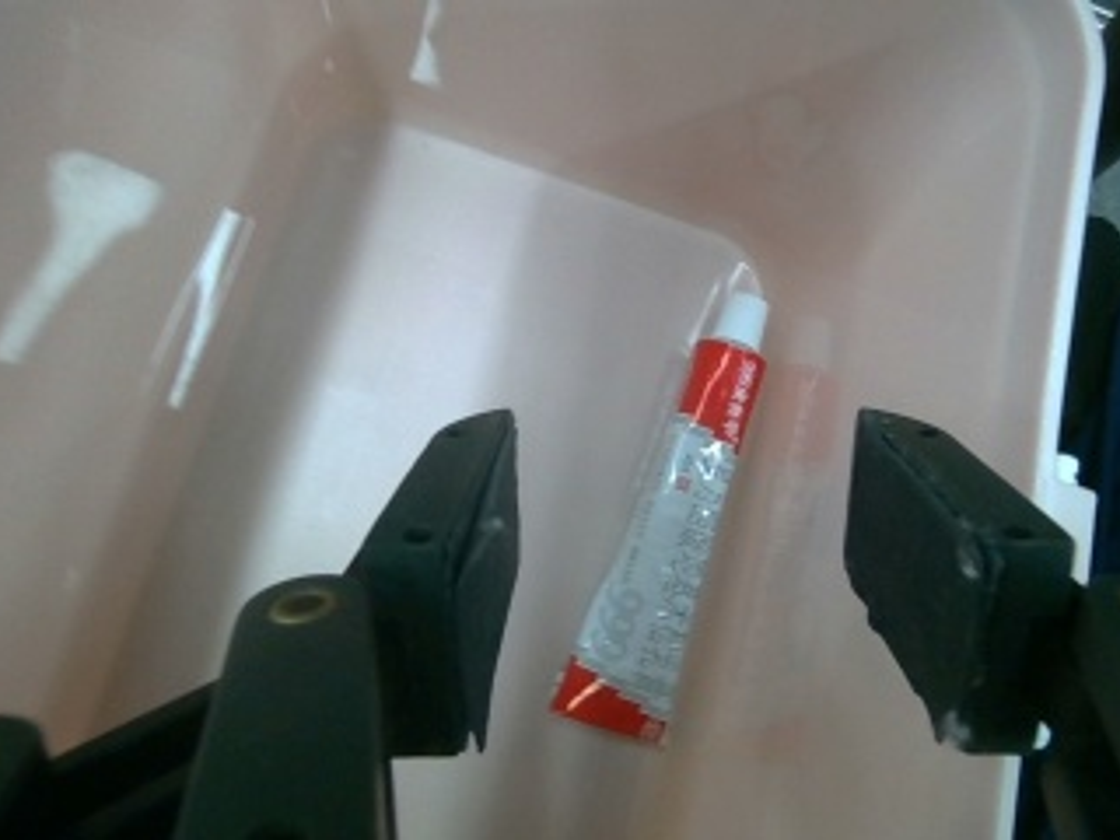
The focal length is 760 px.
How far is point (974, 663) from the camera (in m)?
0.074
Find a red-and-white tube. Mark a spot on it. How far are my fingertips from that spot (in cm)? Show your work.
Where the fingertips would meet: pixel (677, 470), depth ≈ 11.4 cm
Red-and-white tube: pixel (673, 554), depth ≈ 20.9 cm
Ahead = object depth − fingertip depth = 20.9 − 11.4 = 9.5 cm
Right of the fingertips ≈ 0.7 cm
Down from the fingertips ≈ 2.9 cm
Distance = √(ahead² + right² + down²) = √(9.5² + 0.7² + 2.9²) = 10.0 cm
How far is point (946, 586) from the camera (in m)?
0.077
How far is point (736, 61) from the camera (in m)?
0.173
